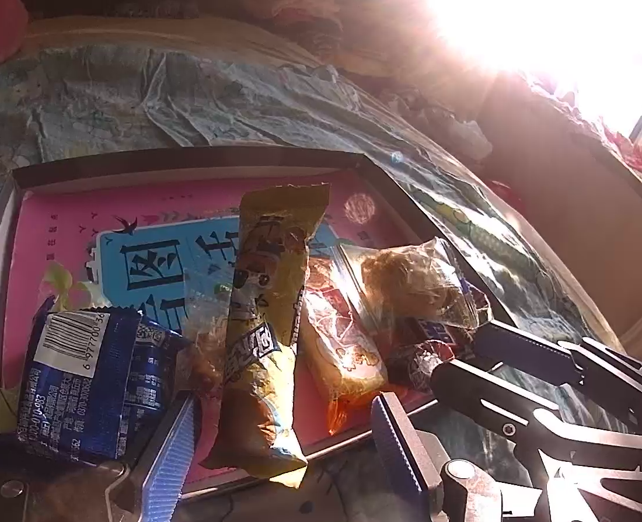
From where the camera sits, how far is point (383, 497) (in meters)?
0.14

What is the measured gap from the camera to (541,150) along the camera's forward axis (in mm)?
1404

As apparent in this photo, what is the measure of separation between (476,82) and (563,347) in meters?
1.80

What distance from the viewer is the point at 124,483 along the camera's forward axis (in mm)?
60

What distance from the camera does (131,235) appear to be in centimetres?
20.8

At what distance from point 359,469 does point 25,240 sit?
0.23 meters

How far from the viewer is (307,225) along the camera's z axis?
13.4 cm

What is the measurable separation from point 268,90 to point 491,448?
1.801 ft

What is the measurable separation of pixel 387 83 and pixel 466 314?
5.531ft

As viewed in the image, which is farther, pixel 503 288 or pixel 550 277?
pixel 550 277

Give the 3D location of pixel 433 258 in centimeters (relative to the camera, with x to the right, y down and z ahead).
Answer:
(6.5, -0.2, 20.1)

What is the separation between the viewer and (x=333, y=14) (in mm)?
1388

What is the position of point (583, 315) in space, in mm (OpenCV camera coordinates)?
(323, 54, 352)

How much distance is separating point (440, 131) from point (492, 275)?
1183 mm

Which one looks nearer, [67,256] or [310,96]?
[67,256]

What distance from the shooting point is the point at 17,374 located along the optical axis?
0.12 metres

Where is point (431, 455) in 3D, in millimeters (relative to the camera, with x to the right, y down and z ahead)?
(30, 49, 81)

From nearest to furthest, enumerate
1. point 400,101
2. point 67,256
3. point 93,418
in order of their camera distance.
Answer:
point 93,418 → point 67,256 → point 400,101

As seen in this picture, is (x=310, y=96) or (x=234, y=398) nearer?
(x=234, y=398)

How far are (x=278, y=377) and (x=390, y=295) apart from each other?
3.63 inches

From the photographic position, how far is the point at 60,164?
0.657ft

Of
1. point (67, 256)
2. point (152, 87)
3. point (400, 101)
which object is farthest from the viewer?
point (400, 101)

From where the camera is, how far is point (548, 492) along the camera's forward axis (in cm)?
5.9
